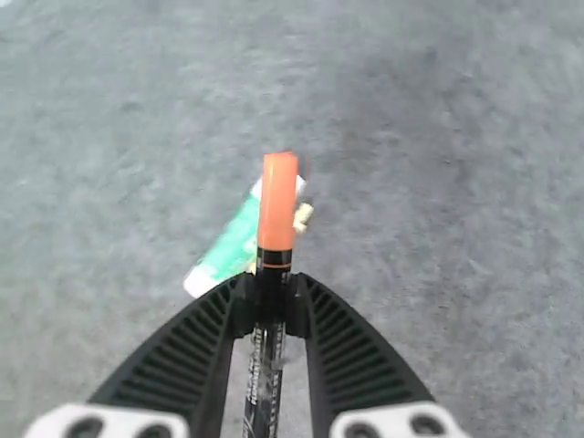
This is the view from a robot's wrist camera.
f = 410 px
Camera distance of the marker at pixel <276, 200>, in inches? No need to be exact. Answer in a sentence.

In camera coordinates, the marker at pixel <276, 200> has a depth of 5in.

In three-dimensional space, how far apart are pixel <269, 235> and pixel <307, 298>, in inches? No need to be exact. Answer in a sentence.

Pixel <269, 235> and pixel <307, 298> are 1in apart.

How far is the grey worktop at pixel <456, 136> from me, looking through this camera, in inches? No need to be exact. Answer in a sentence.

The camera is separated from the grey worktop at pixel <456, 136> by 9in.

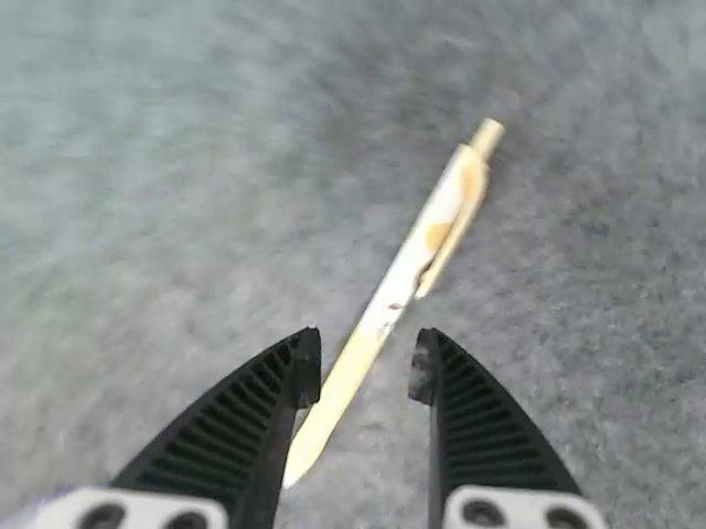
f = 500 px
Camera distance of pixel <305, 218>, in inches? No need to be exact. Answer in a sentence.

In camera coordinates, pixel <305, 218> has a depth of 7in.

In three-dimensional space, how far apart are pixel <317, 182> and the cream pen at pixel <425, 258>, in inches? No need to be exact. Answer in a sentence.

Pixel <317, 182> and the cream pen at pixel <425, 258> are 2in apart.

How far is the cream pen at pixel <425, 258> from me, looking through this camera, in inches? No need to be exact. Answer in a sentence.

The camera is separated from the cream pen at pixel <425, 258> by 7in.

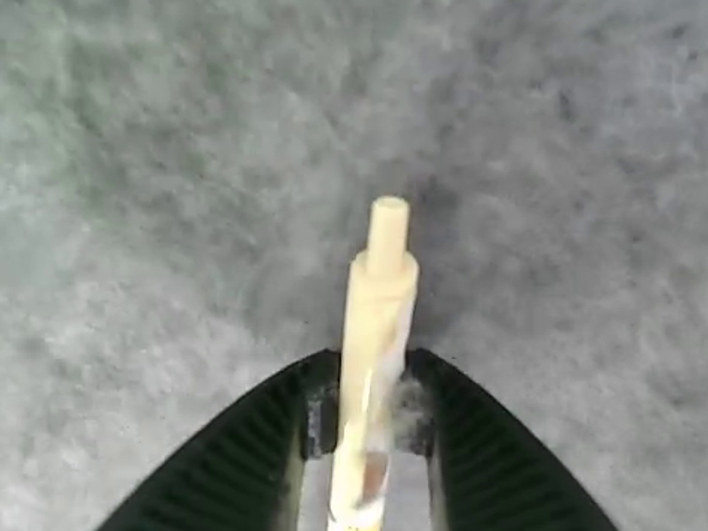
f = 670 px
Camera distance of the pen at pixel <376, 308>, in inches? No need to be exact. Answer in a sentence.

In camera coordinates, the pen at pixel <376, 308> has a depth of 4in.

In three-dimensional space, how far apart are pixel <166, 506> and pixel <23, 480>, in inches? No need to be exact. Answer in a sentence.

Pixel <166, 506> and pixel <23, 480> are 3in apart.

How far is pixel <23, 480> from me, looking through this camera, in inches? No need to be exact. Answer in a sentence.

The camera is separated from pixel <23, 480> by 6in.

